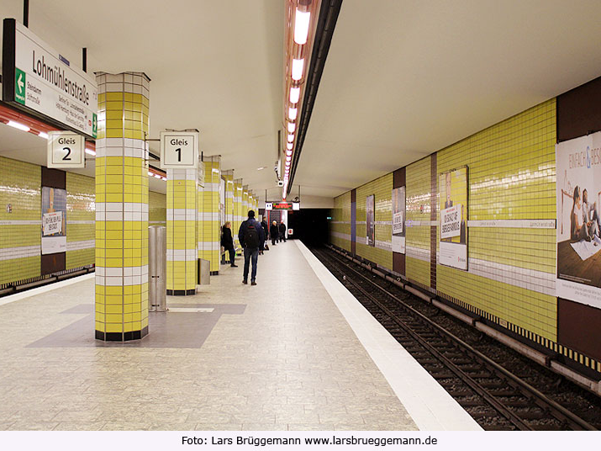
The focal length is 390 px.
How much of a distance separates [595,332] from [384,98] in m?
3.82

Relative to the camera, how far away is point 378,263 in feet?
48.9

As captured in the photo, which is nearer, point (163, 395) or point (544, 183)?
point (163, 395)

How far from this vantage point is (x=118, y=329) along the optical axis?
15.7ft

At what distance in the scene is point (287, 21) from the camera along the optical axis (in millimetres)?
3265

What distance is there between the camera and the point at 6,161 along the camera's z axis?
920 centimetres

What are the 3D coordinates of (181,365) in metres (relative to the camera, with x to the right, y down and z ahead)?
(-1.20, 1.42, 3.98)

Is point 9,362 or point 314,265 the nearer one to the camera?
point 9,362

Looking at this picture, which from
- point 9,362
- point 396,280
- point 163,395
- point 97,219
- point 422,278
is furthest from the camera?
point 396,280

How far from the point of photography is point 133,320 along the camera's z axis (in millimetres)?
4842

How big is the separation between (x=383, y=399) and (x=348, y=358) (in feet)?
3.32

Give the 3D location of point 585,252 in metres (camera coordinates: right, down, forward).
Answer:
(3.20, 0.31, 4.41)

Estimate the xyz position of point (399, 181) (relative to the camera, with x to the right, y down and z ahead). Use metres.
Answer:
(3.04, -1.35, 12.03)

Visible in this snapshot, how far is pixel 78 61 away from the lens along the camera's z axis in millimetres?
4435

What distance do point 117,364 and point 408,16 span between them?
4283 millimetres

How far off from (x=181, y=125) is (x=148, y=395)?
224 inches

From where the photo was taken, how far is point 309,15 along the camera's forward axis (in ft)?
9.62

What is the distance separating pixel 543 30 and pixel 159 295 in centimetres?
601

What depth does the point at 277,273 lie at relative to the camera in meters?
11.5

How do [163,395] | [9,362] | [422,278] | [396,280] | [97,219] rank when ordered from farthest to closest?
1. [396,280]
2. [422,278]
3. [97,219]
4. [9,362]
5. [163,395]

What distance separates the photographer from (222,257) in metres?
15.1

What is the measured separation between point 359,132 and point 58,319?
6.13m
